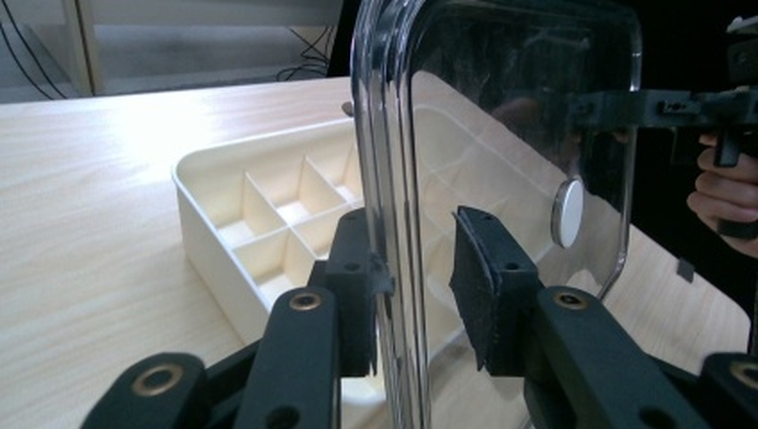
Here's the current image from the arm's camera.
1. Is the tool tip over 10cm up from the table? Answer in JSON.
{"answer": true}
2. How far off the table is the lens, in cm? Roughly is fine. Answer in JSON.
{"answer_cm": 26}
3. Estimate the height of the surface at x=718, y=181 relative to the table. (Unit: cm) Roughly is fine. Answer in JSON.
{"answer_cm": 17}
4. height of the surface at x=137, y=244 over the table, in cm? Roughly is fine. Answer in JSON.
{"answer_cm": 0}
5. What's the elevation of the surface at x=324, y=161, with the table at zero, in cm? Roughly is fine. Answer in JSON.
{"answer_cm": 4}
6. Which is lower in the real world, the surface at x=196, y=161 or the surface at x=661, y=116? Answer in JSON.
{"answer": "surface at x=196, y=161"}
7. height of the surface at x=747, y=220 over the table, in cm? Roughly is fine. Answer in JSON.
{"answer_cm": 16}
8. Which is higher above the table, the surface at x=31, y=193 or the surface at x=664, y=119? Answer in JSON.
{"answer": "surface at x=664, y=119"}
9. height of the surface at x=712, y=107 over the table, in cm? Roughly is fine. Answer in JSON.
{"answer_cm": 21}
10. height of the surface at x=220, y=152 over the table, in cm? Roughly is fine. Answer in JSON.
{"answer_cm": 7}
